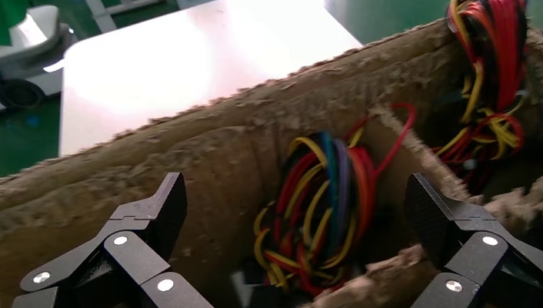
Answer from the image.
Q: Point (x=61, y=41): how much farther than point (x=100, y=291)? (in centimeters) Round it. Digits only.
A: 146
Q: what depth is point (x=6, y=24) at
(in centimeters) Round it. Digits only.
A: 114
Q: Tell me which of point (x=515, y=179) and point (x=528, y=301) sits nearer to the lens.
A: point (x=528, y=301)
Q: I need to know: is point (x=43, y=253) nearer the camera than point (x=418, y=100) is? Write 1 for yes and 0 for no.
A: 1
